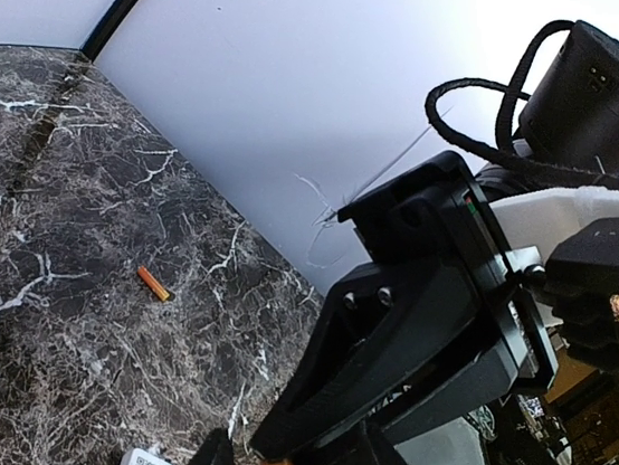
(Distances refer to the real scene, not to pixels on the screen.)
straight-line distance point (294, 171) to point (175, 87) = 0.284 m.
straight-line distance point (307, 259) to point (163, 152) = 0.340 m.
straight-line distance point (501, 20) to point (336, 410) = 0.722 m.
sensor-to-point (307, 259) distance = 0.750 m.
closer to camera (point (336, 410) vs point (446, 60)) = Point (336, 410).
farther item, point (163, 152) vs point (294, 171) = Point (294, 171).
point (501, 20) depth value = 0.564 m.
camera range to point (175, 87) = 0.672 m.
